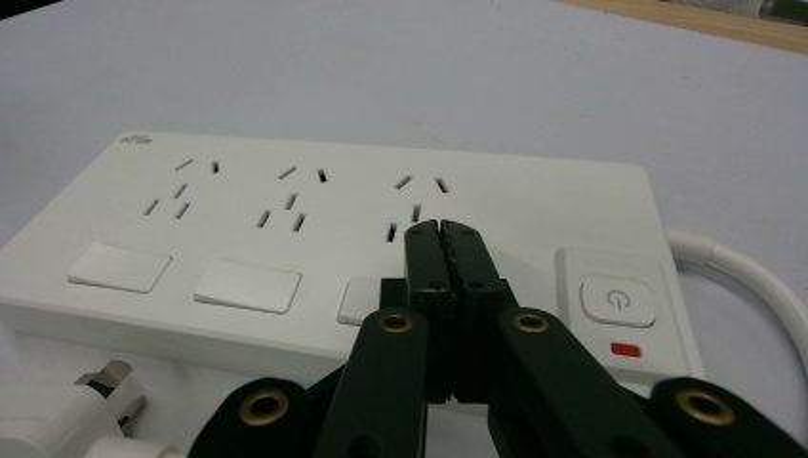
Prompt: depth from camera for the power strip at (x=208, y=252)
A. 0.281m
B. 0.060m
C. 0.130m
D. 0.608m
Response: C

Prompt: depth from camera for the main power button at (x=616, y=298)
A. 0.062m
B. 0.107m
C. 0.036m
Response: B

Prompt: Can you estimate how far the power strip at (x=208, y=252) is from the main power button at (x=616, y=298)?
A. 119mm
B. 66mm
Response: A

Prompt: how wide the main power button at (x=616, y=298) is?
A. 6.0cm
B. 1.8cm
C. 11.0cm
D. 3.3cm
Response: B

